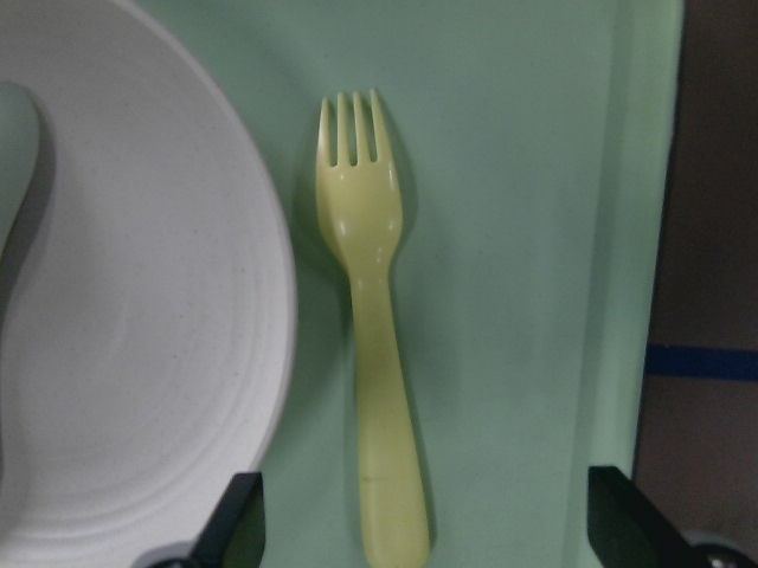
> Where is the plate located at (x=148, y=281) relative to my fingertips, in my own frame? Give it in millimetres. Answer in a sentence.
Head 87mm to the left, 57mm up and 21mm forward.
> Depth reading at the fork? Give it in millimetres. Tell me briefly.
Roughly 166mm.
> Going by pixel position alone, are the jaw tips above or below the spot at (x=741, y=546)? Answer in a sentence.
In the frame, the jaw tips are above the spot at (x=741, y=546).
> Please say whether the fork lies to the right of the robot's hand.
no
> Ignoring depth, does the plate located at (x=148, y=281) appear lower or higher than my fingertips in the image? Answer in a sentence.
The plate located at (x=148, y=281) is higher in the image.
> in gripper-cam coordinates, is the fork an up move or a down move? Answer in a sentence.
That's a move up.
